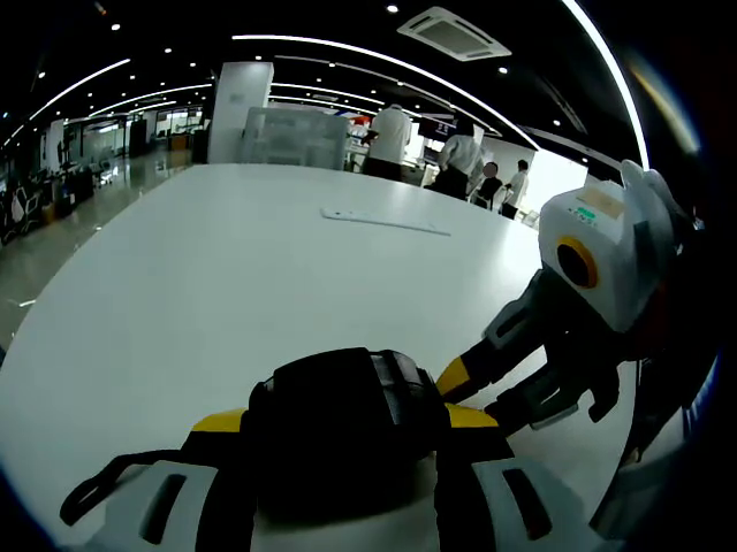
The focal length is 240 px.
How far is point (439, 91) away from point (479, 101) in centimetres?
94.5

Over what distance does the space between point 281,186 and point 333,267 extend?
0.363 metres

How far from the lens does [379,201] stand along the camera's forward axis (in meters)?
0.585

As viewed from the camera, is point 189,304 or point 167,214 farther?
point 167,214

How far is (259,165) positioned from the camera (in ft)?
2.405

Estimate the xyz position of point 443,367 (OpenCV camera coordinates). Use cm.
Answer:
(7.7, 6.7, 19.8)

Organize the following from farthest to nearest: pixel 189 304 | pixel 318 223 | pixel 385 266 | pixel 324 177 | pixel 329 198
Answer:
pixel 324 177, pixel 329 198, pixel 318 223, pixel 385 266, pixel 189 304

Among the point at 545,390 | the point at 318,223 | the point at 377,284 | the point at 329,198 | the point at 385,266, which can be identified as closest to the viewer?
the point at 545,390

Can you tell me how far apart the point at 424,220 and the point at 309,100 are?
6.649 meters

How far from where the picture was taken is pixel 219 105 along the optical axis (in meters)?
3.011

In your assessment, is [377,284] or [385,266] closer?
[377,284]

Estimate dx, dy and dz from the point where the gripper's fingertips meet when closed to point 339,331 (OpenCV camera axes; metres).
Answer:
(-0.018, -0.024, 0.092)

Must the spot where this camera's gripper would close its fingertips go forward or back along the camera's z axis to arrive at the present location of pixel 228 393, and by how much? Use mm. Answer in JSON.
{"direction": "forward", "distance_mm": 21}

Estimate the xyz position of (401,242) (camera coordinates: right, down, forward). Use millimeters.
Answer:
(75, -83, 397)

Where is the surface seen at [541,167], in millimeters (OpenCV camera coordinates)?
(4651, -3120, 4181)

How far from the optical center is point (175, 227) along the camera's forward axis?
0.951ft

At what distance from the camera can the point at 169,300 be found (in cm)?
18.2

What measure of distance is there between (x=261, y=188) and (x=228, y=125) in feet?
14.932

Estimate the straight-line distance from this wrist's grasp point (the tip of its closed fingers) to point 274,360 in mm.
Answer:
83

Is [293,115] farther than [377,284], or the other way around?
[293,115]

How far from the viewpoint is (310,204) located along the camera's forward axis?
461 mm

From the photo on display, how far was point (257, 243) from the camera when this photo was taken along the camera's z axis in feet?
0.974

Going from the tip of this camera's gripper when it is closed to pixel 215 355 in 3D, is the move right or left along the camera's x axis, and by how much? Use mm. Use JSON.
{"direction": "left", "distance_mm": 108}

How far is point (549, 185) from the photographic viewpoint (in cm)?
408.7

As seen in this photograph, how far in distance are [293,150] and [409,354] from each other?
106.8cm

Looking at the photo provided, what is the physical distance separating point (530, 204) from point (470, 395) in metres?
6.525

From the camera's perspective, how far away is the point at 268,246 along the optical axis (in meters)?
0.295
